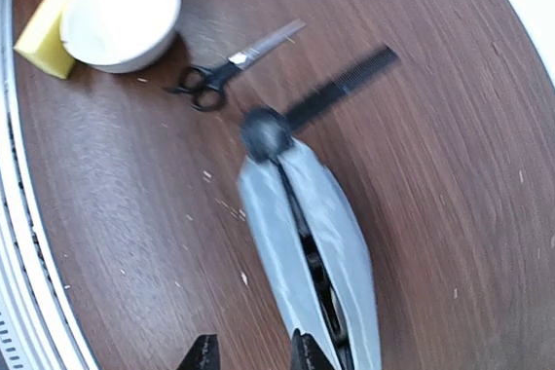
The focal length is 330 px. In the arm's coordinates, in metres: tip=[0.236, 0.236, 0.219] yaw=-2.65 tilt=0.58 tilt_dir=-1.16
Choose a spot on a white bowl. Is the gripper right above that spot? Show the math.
White bowl: at (119, 20)
Spot straight below the gripper: (243, 268)
Error right in the image ≈ -0.132 m
Error up in the image ≈ 0.255 m
Image right, in the arm's axes = (cos(yaw), sin(yaw)) = (cos(-2.65), sin(-2.65)) = (-0.882, -0.472)
Image up, in the arm's axes = (-sin(yaw), cos(yaw)) = (0.472, -0.882)
Move = error right × image right + error up × image up = -0.132 × (-0.882, -0.472) + 0.255 × (0.472, -0.882) = (0.237, -0.163) m
Goal = tip + move = (0.236, 0.236) + (0.237, -0.163) = (0.473, 0.073) m
Length of the move = √(0.237² + (-0.163)²) = 0.288 m
Lined up (within 0.02 m)? 0.288 ≥ 0.02, so no
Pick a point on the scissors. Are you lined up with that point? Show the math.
Scissors: at (201, 82)
Spot straight below the gripper: (243, 268)
Error right in the image ≈ -0.041 m
Error up in the image ≈ 0.183 m
Image right, in the arm's axes = (cos(yaw), sin(yaw)) = (cos(-2.65), sin(-2.65)) = (-0.882, -0.472)
Image up, in the arm's axes = (-sin(yaw), cos(yaw)) = (0.472, -0.882)
Move = error right × image right + error up × image up = -0.041 × (-0.882, -0.472) + 0.183 × (0.472, -0.882) = (0.123, -0.142) m
Goal = tip + move = (0.236, 0.236) + (0.123, -0.142) = (0.359, 0.094) m
Length of the move = √(0.123² + (-0.142)²) = 0.188 m
Lined up (within 0.02 m)? 0.188 ≥ 0.02, so no
